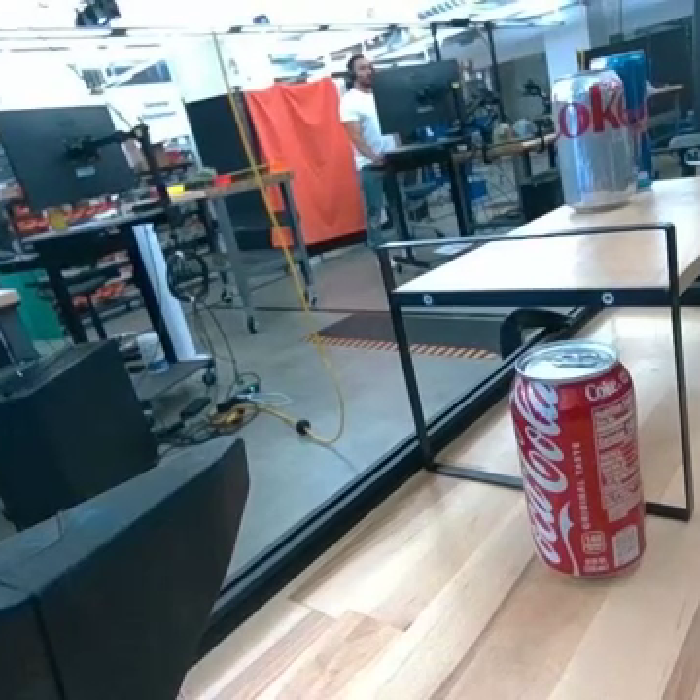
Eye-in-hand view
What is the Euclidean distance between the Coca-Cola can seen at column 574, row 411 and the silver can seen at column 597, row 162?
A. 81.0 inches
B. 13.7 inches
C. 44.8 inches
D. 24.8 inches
B
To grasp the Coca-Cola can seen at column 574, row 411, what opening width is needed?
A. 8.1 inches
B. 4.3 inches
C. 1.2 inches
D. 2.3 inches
D
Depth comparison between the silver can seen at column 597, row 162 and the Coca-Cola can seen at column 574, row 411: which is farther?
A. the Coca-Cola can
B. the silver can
B
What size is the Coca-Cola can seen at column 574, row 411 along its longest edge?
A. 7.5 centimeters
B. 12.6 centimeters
B
